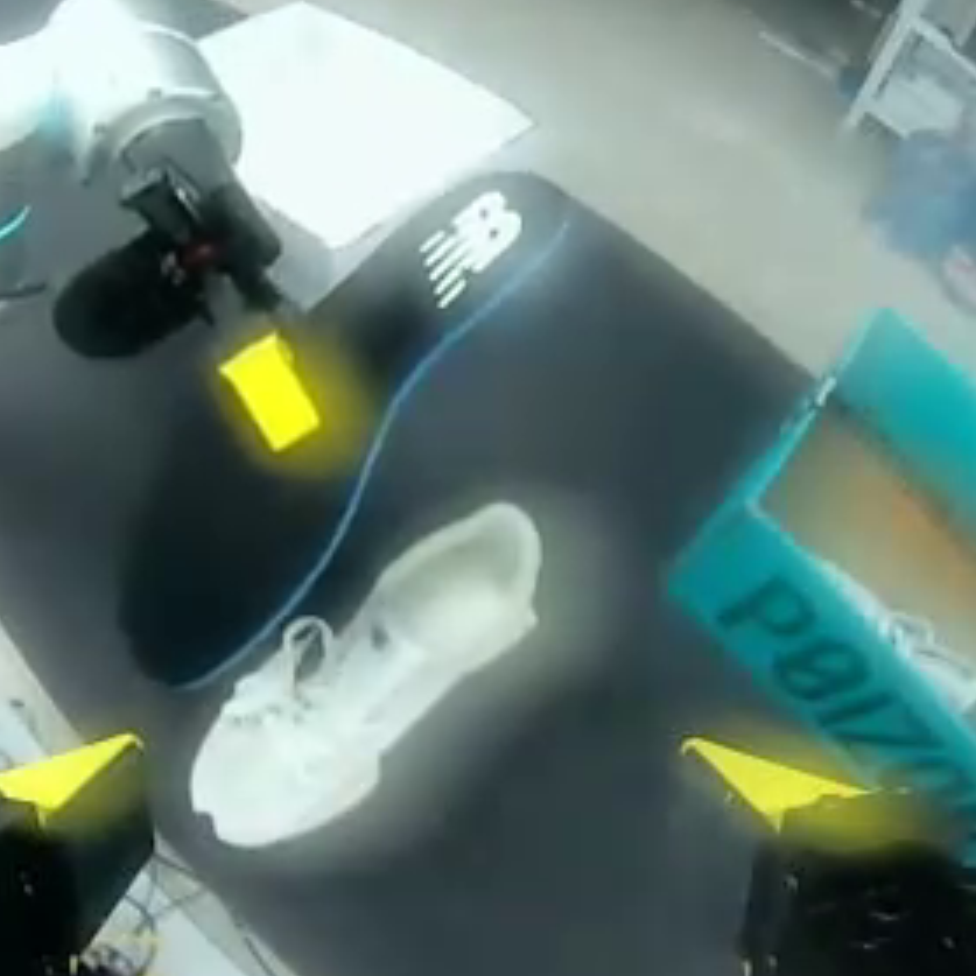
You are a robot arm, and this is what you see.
Compute the position of the shoebox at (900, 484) relative to the camera in centimetres. Axis convention: x right, y down, z forward.
(47.7, 0.0, 62.5)

Find the shoe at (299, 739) in the camera frame (x right, y down, z forward) and report its coordinates in centimetres.
(-7.3, 15.3, 42.0)

